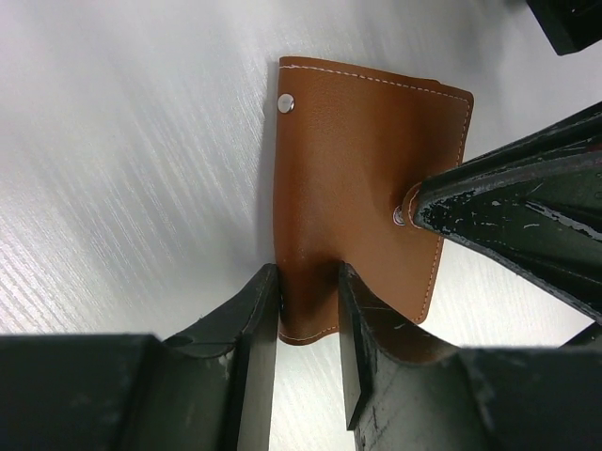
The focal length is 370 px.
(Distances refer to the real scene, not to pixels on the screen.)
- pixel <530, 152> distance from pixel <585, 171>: 17 mm
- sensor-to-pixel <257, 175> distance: 140 mm
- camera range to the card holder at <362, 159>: 136 mm
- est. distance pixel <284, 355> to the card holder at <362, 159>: 93 mm
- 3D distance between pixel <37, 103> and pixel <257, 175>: 72 mm
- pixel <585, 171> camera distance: 98 mm
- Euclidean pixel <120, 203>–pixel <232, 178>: 39 mm
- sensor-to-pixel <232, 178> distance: 137 mm
